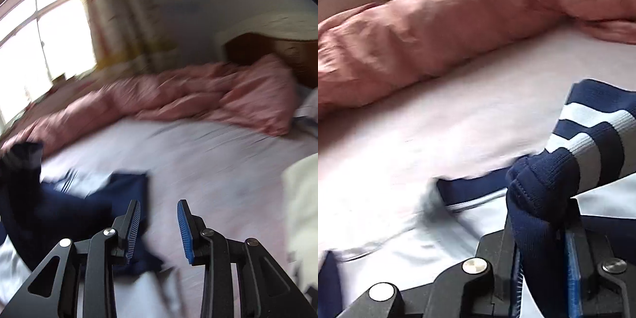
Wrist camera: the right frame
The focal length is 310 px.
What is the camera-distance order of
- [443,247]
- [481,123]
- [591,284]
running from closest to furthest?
[591,284]
[443,247]
[481,123]

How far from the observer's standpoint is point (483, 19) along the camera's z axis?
0.66 metres

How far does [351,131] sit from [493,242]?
616 mm

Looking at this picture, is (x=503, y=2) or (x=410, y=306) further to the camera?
(x=503, y=2)

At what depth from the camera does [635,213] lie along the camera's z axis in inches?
11.02

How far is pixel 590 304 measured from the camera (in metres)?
0.07

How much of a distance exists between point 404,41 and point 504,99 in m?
0.30

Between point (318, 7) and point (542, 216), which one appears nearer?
point (542, 216)

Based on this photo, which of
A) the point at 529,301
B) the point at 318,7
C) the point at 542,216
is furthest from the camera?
the point at 318,7

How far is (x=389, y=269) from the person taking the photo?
33.8 centimetres

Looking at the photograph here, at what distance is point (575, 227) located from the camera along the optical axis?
0.306 feet

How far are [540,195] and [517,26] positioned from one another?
0.67m

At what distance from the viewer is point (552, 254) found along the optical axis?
0.09m

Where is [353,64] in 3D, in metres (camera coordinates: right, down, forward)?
(-0.303, -0.212, 0.657)

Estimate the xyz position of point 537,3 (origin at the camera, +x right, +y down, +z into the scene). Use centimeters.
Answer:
(13.7, -38.1, 66.5)

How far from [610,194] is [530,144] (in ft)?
0.46

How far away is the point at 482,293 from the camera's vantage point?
0.253 feet

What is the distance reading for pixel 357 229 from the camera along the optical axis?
0.41 m

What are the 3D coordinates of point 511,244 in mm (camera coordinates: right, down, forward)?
(10, 27, 93)

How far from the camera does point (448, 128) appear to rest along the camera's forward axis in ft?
1.68

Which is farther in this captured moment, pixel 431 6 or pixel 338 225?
pixel 431 6

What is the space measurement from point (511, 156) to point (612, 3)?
1.389 feet

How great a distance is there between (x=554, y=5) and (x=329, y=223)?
0.67 metres
